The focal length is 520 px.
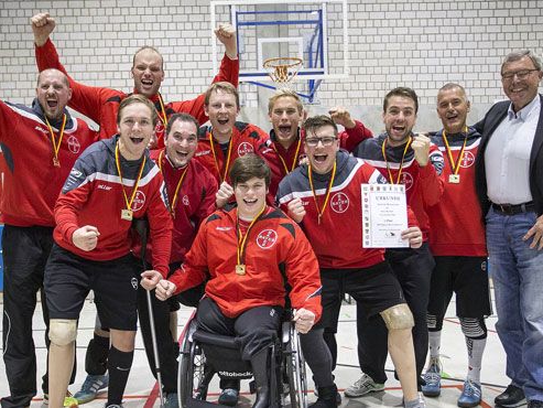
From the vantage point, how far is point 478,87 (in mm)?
9286

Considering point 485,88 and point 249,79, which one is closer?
point 249,79

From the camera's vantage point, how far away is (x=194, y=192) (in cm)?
309

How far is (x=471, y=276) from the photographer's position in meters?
3.26

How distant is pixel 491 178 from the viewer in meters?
3.01

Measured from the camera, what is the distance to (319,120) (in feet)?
9.32

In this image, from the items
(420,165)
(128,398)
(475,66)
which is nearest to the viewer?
(420,165)

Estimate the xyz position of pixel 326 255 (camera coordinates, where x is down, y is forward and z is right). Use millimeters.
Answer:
(284, 2903, 305)

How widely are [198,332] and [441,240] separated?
1650 mm

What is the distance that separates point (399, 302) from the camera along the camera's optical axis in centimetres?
281

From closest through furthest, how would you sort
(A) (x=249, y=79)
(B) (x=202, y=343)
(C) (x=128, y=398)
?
1. (B) (x=202, y=343)
2. (C) (x=128, y=398)
3. (A) (x=249, y=79)

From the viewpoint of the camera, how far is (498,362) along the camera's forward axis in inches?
162

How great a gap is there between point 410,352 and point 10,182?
2.38 meters

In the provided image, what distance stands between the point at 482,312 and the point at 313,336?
1.15 m

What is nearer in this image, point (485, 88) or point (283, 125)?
point (283, 125)

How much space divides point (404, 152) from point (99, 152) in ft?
5.69

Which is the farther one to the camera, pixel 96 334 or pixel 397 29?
pixel 397 29

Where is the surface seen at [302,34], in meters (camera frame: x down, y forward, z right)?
(-2.78, 8.60, 0.51)

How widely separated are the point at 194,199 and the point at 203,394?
1126mm

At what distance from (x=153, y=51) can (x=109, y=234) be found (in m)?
1.34

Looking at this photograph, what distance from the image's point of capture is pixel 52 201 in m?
2.91

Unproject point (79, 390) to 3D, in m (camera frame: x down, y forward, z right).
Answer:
(1.25, 3.48, -1.28)

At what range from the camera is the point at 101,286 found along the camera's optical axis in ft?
9.05
